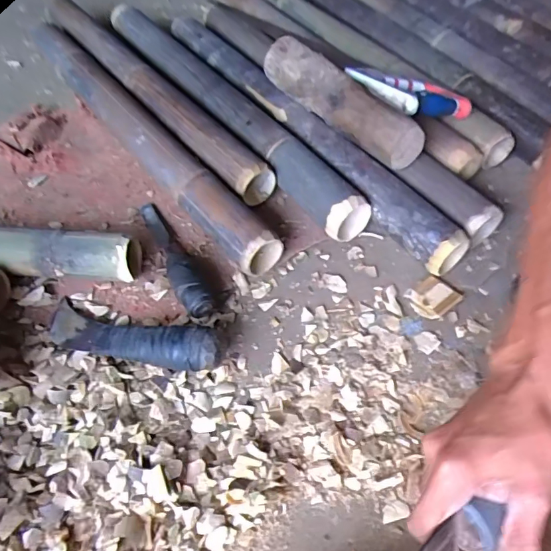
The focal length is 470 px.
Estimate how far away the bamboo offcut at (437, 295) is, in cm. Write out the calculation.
Edges: (415, 311), (449, 285)
Actual size ≈ 5.0 cm
Size in pixels = √((449 − 415)² + (311 − 285)²) = 43 px
Depth = focal length × actual size ÷ size in pixels = 470 × 5.0 ÷ 43 = 54.7 cm
